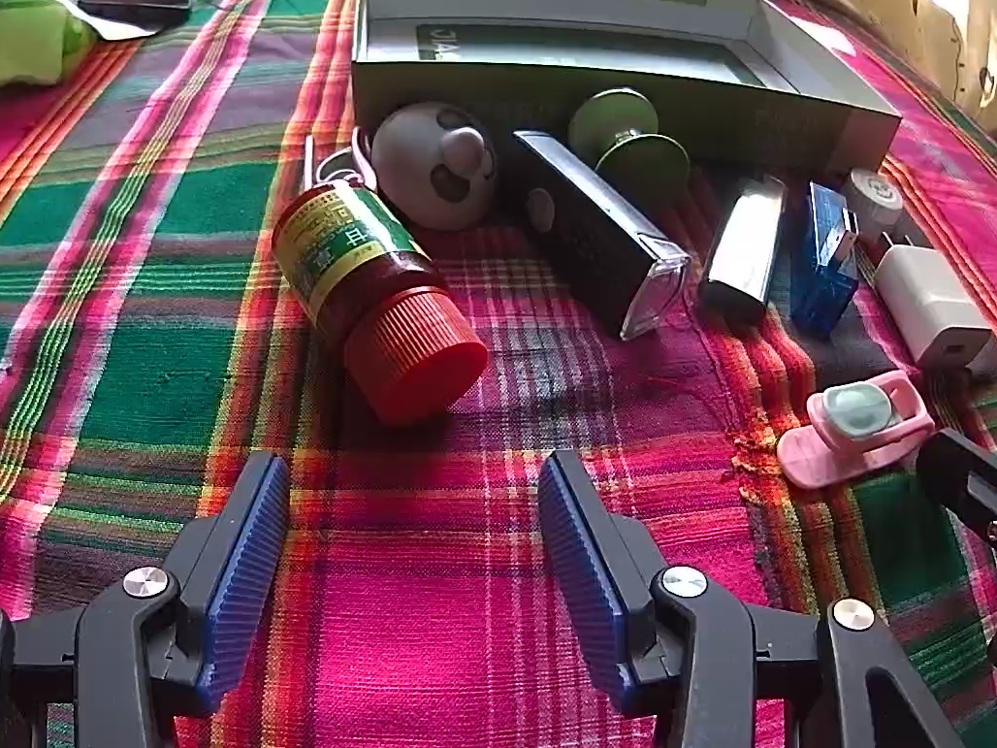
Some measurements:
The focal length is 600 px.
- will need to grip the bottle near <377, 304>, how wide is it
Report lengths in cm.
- Probably around 2.9 centimeters.
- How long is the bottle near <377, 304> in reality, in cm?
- 6.1 centimeters.
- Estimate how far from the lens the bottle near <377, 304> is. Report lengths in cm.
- Close to 12.4 centimeters.
